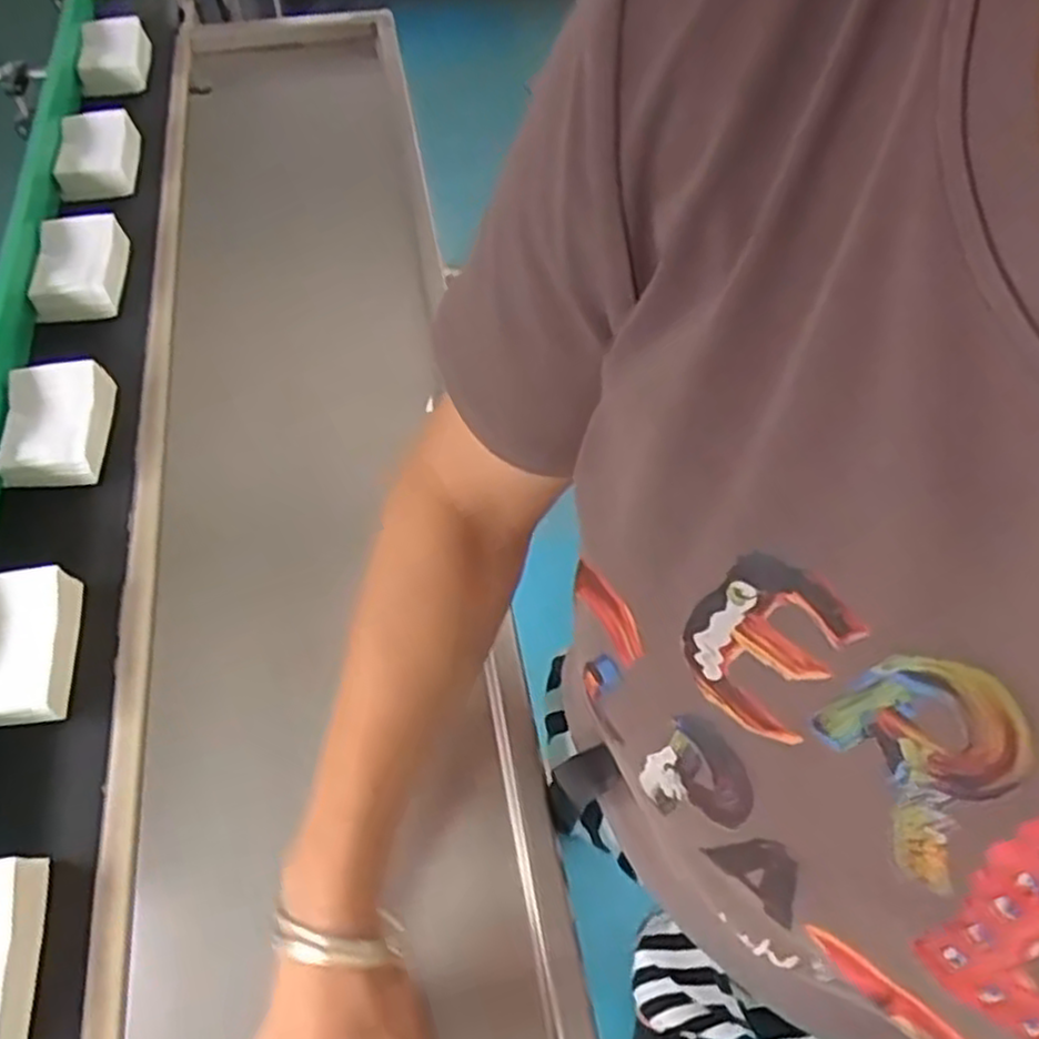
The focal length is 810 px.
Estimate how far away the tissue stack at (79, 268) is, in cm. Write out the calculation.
Edges: (78, 215), (78, 322)
True size ~ 9.7 cm
Size in pixels = 322 - 215 = 107 px
Distance = focal length * true size / size in pixels = 810 * 9.7 / 107 = 73.4 cm
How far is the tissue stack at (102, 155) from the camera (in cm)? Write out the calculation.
Edges: (97, 110), (97, 201)
True size ~ 9.3 cm
Size in pixels = 201 - 110 = 91 px
Distance = focal length * true size / size in pixels = 810 * 9.3 / 91 = 82.8 cm
